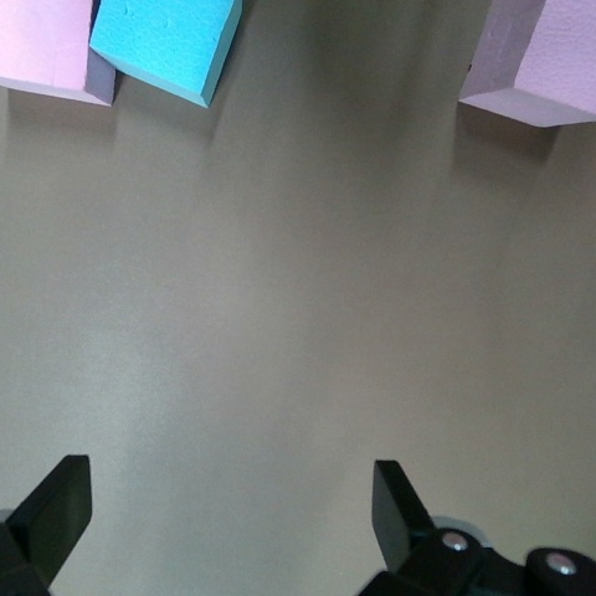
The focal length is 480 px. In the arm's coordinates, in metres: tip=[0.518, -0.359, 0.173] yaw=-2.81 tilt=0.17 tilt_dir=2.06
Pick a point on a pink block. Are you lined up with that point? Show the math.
Pink block: pixel (18, 44)
Where the gripper would land: (241, 328)
Error right in the image ≈ -0.103 m
Error up in the image ≈ 0.169 m
Image right, in the arm's axes = (cos(yaw), sin(yaw)) = (cos(-2.81), sin(-2.81)) = (-0.946, -0.326)
Image up, in the arm's axes = (-sin(yaw), cos(yaw)) = (0.326, -0.946)
Move = error right × image right + error up × image up = -0.103 × (-0.946, -0.326) + 0.169 × (0.326, -0.946) = (0.153, -0.126) m
Target = tip + move = (0.518, -0.359) + (0.153, -0.126) = (0.671, -0.485) m
Length of the move = √(0.153² + (-0.126)²) = 0.198 m
Lined up (within 0.02 m)? 0.198 ≥ 0.02, so no
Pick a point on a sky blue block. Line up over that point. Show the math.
Sky blue block: pixel (169, 44)
Where the gripper would land: (241, 328)
Error right in the image ≈ -0.029 m
Error up in the image ≈ 0.167 m
Image right, in the arm's axes = (cos(yaw), sin(yaw)) = (cos(-2.81), sin(-2.81)) = (-0.946, -0.326)
Image up, in the arm's axes = (-sin(yaw), cos(yaw)) = (0.326, -0.946)
Move = error right × image right + error up × image up = -0.029 × (-0.946, -0.326) + 0.167 × (0.326, -0.946) = (0.082, -0.149) m
Target = tip + move = (0.518, -0.359) + (0.082, -0.149) = (0.600, -0.508) m
Length of the move = √(0.082² + (-0.149)²) = 0.170 m
Already lined up (within 0.02 m)? 0.170 ≥ 0.02, so no
